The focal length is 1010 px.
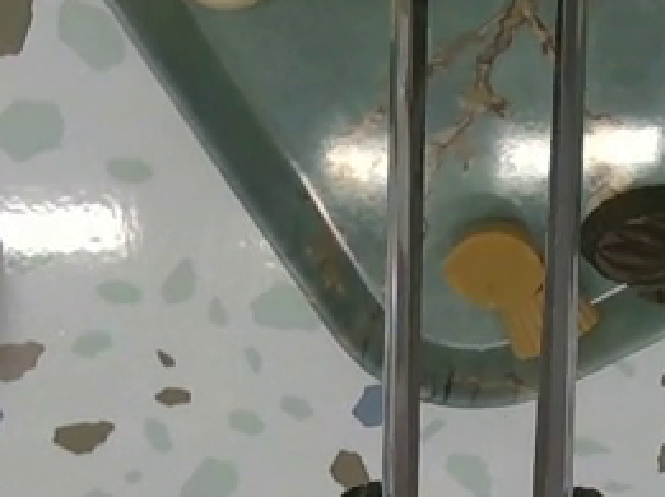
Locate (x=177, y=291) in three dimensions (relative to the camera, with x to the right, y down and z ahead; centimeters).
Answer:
(-4.3, 1.3, 29.4)

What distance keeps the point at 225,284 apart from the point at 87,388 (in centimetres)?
5.5

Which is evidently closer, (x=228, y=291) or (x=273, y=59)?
(x=273, y=59)

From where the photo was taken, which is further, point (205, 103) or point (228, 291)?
point (228, 291)

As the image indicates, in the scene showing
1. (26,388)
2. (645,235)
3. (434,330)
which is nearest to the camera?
(645,235)

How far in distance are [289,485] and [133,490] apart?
4.8cm

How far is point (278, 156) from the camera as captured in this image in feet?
0.895

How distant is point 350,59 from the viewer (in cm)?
26.3

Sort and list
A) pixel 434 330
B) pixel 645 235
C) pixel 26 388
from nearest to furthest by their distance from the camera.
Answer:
pixel 645 235 < pixel 434 330 < pixel 26 388

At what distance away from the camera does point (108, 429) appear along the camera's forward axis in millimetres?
311

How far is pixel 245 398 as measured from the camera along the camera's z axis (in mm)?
304

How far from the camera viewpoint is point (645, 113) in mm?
260

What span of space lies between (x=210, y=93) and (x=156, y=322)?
0.234 feet

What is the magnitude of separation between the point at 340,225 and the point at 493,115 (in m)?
0.051

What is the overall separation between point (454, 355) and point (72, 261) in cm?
11.0

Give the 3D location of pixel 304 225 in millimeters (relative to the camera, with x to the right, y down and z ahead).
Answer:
(-7, -6, 274)

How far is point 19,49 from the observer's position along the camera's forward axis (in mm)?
276

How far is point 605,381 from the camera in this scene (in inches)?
11.47

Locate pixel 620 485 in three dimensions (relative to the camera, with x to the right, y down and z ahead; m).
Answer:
(0.090, 0.074, 0.303)

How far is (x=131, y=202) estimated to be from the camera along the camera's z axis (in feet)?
0.940

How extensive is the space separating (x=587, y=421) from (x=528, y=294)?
0.059m

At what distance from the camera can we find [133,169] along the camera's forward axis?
28.3 cm
